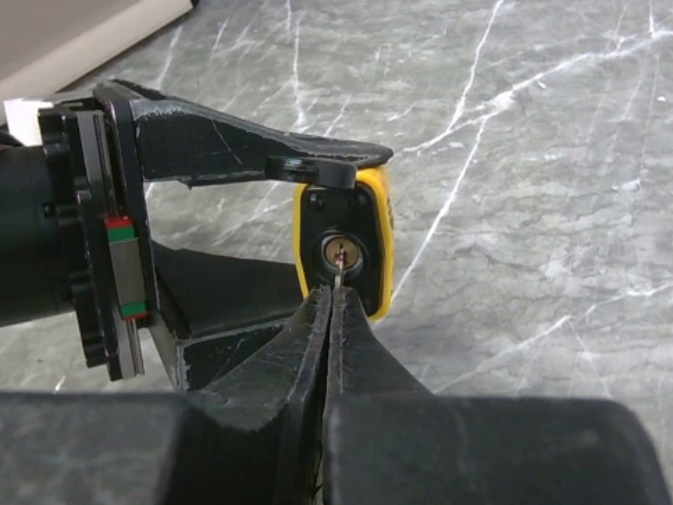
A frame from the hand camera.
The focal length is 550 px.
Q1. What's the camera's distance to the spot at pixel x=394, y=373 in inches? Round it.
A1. about 3 in

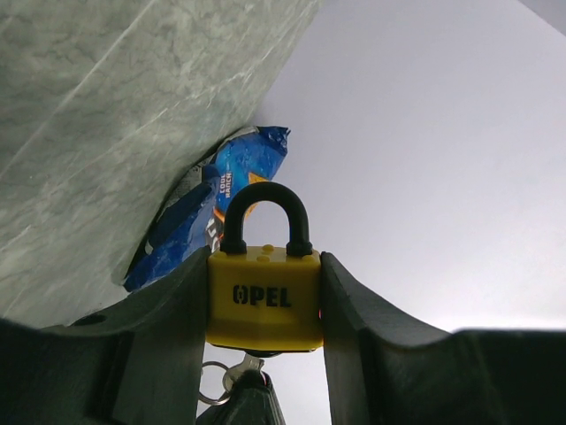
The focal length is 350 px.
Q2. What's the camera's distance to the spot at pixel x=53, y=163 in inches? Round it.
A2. about 6 in

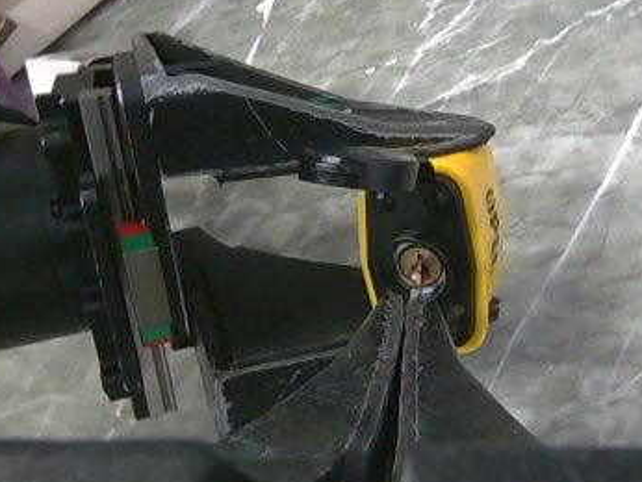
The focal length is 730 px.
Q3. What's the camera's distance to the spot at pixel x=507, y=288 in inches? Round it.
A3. about 10 in

